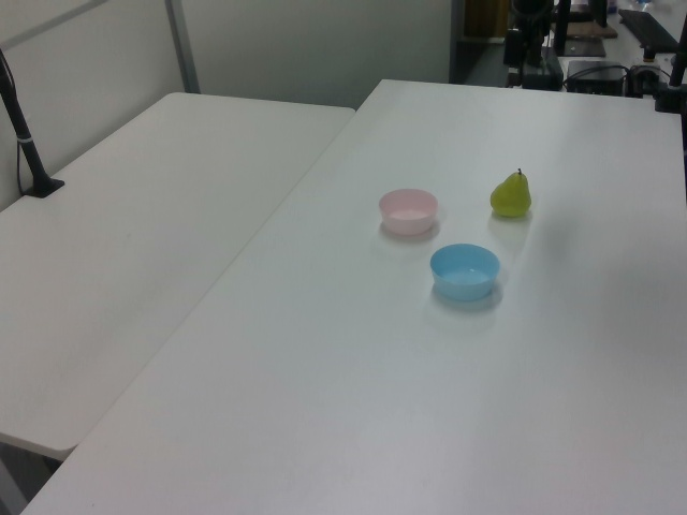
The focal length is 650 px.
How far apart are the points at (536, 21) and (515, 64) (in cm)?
9.0
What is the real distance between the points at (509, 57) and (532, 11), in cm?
7.9
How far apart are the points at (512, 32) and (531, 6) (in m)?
0.049
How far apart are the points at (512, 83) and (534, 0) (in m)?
0.137
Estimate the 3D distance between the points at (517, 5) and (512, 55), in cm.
7.9
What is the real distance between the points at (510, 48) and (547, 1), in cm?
9.1
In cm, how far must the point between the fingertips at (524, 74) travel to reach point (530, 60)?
4.4
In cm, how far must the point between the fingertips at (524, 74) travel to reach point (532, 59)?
4.4
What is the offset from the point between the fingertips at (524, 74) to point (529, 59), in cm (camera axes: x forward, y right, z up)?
2.4, 1.6, 3.4
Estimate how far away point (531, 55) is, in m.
1.184
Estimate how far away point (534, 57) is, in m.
1.184
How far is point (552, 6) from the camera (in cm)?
107.0
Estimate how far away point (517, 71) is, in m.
1.109
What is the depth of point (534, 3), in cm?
105.2
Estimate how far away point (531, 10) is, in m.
1.059
